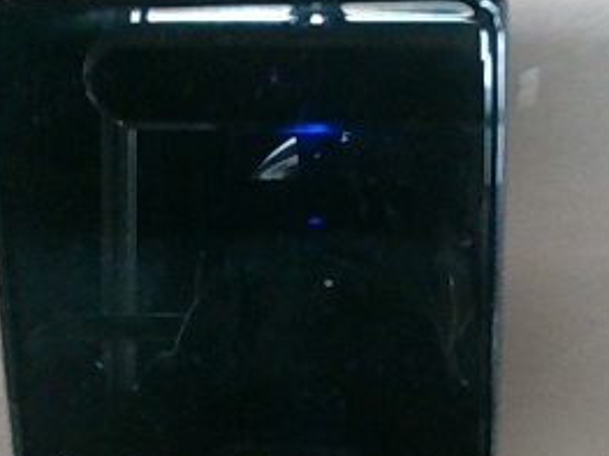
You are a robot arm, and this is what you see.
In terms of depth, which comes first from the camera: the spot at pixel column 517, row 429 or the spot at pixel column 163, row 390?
The spot at pixel column 163, row 390.
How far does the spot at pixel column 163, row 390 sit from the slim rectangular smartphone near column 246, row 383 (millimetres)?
Approx. 12 millimeters.
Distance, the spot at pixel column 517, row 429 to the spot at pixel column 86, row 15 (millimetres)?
Approx. 95 millimeters.
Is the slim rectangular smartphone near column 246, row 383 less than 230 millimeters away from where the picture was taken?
Yep.
